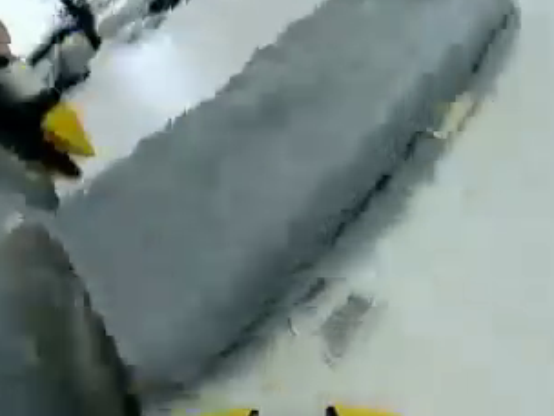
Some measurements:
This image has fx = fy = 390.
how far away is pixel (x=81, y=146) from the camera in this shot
It's 25.3 cm away.
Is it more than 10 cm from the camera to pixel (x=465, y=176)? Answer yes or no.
Yes
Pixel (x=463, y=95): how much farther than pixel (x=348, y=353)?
Pixel (x=463, y=95) is 6.1 cm farther back.
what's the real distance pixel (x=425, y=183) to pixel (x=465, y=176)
Best guess: 2.0 cm.
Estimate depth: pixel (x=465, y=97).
Around 20.0 cm.
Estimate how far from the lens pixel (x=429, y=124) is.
It's about 19.1 cm away.
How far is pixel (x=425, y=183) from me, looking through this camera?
Close to 17.6 cm.
